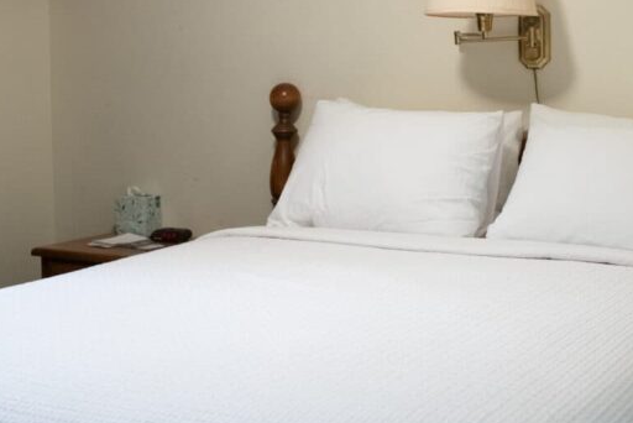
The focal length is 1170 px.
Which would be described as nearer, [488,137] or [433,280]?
[433,280]

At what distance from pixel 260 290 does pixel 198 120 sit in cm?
163

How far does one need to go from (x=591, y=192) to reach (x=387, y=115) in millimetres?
680

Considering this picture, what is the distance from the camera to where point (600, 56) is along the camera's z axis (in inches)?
127

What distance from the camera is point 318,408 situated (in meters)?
1.63

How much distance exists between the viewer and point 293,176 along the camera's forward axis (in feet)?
11.1

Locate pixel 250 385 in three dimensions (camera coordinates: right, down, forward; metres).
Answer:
(-0.10, 0.26, 1.75)

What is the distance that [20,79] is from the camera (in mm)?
4140

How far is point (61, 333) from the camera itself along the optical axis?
2.10 meters

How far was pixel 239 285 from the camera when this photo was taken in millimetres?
2492

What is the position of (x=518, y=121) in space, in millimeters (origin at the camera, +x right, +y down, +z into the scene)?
(564, -250, 3242)

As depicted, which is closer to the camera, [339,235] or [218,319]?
[218,319]

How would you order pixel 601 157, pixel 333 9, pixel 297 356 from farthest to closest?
pixel 333 9 > pixel 601 157 > pixel 297 356

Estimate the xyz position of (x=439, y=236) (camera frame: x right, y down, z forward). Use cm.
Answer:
(32, 7, 304)

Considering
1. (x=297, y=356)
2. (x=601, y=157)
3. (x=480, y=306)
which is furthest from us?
(x=601, y=157)

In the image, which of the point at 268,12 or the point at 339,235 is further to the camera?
the point at 268,12

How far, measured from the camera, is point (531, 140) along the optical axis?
10.2ft

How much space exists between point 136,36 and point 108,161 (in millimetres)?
452

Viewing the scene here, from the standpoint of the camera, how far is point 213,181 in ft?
13.0

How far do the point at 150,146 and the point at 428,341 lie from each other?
7.47 feet

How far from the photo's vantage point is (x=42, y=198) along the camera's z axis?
4277mm

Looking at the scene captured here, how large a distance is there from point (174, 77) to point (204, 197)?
418mm

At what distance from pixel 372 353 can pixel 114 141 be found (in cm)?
242
